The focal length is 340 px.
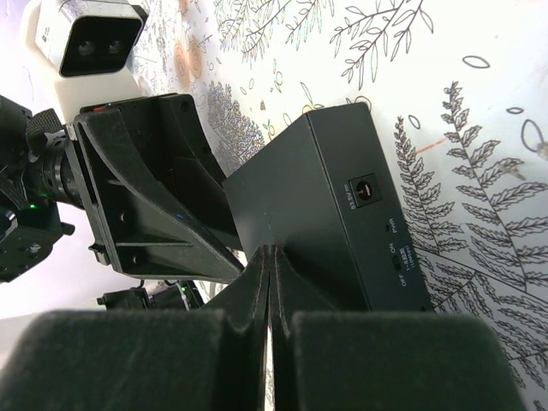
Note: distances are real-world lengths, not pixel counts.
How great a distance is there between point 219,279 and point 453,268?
129mm

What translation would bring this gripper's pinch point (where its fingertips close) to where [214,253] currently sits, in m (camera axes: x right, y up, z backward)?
(-0.032, -0.006, -0.040)

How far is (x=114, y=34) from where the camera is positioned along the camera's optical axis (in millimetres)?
183

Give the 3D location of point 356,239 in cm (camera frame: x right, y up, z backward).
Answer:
(2.6, -0.9, -10.4)

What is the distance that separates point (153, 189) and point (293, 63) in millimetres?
99

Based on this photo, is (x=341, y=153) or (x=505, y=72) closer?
(x=505, y=72)

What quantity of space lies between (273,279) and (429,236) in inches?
2.03

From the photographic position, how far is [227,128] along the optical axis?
9.07 inches

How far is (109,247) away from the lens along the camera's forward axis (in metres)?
0.204

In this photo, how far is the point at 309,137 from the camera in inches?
4.12

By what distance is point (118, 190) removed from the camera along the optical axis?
0.193m

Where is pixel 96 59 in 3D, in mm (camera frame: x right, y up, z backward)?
(-101, 85, -189)

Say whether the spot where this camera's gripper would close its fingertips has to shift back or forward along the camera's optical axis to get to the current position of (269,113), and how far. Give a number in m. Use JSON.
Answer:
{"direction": "forward", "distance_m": 0.026}

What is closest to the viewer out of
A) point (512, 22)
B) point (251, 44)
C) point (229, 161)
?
point (512, 22)

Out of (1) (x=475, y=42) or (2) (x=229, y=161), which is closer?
(1) (x=475, y=42)

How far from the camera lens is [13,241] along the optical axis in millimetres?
250

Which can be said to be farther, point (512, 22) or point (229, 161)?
point (229, 161)

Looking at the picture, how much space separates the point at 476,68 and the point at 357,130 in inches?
1.48

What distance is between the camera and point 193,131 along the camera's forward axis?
22.3cm

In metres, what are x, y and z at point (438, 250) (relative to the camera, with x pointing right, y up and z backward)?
(0.052, -0.013, -0.105)

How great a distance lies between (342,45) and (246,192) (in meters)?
0.078

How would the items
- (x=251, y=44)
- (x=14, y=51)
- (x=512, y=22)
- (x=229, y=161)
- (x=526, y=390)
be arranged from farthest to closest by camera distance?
1. (x=14, y=51)
2. (x=229, y=161)
3. (x=251, y=44)
4. (x=526, y=390)
5. (x=512, y=22)

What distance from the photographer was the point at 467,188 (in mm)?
91

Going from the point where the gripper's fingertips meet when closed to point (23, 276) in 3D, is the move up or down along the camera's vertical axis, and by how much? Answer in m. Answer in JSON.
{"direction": "down", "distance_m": 0.127}

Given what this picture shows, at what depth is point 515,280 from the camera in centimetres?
8.7

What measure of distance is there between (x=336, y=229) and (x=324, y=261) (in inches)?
0.67

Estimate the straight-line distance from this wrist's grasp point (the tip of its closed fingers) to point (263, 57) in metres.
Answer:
0.095
